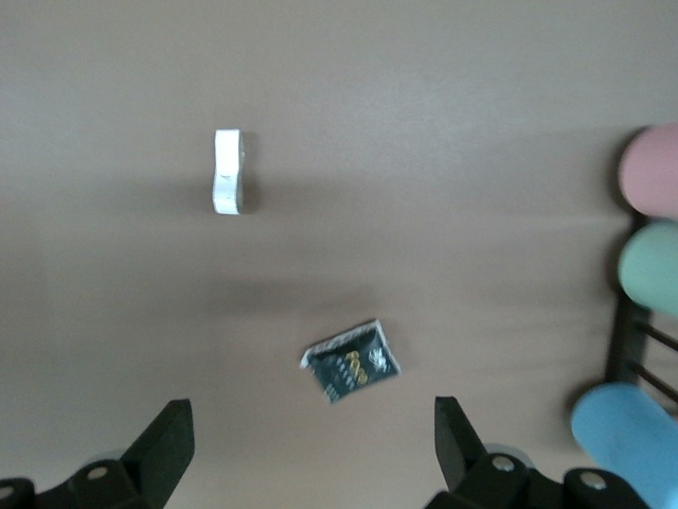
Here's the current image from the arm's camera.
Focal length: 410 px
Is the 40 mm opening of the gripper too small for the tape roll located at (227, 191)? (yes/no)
no
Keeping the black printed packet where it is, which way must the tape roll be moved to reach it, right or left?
right
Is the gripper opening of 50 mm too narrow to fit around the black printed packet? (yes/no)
yes
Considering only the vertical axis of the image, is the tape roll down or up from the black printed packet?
up
